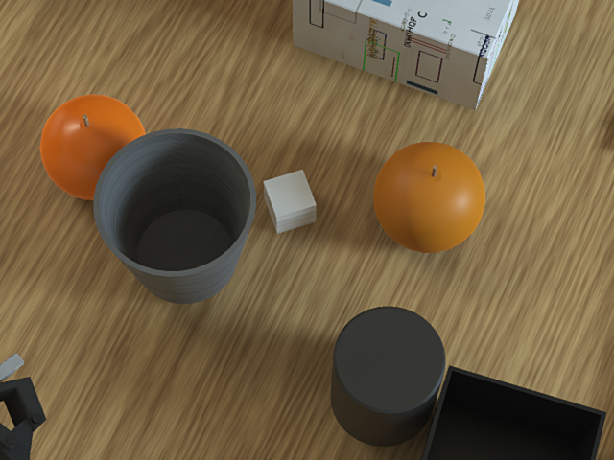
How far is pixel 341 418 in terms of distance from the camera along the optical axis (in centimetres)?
76.8

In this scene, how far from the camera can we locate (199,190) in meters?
0.810

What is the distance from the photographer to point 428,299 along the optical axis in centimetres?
81.2

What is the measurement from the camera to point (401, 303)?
0.811 meters

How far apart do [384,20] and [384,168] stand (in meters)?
0.087

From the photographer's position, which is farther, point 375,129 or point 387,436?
point 375,129

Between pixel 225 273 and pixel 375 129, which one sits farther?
pixel 375 129

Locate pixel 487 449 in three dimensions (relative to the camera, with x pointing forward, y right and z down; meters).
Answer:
(0.774, 0.100, 0.121)

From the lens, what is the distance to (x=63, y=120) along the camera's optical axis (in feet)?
2.610

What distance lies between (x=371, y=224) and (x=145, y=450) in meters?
0.187

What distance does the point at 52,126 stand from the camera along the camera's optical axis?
0.798m

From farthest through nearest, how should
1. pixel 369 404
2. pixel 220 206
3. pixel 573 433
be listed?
pixel 220 206 > pixel 573 433 > pixel 369 404

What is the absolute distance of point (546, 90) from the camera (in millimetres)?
866

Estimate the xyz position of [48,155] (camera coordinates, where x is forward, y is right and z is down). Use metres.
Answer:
(0.799, -0.147, -0.042)

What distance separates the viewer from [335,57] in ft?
2.853

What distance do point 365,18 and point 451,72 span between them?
61 mm

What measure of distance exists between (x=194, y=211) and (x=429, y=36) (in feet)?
0.560

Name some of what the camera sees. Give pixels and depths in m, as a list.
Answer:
- block (290, 201): 0.809 m
